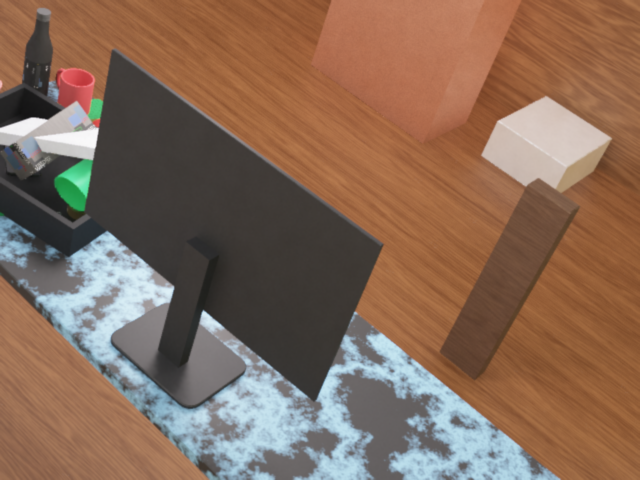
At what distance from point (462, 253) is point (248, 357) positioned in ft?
6.973

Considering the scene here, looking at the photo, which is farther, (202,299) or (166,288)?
(166,288)

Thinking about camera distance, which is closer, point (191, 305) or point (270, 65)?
point (191, 305)

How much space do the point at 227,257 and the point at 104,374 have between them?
0.345 meters

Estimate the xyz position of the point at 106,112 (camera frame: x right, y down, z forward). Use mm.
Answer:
(-367, -219, 1673)

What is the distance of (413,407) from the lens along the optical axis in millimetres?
1884

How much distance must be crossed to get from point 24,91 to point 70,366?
39.00 inches

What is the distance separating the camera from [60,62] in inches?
160.29

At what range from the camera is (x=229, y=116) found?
412.5 centimetres

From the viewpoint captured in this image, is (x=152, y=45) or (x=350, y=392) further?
(x=152, y=45)

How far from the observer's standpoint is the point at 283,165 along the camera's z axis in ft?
13.012

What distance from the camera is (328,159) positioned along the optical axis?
409.2cm

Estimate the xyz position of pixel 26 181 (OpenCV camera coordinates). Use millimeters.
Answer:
(-620, -124, 2056)

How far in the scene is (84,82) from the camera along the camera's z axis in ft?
7.526

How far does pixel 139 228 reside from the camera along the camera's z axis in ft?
5.700

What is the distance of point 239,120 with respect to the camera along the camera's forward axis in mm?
4124

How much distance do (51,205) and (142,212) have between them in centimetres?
39.3
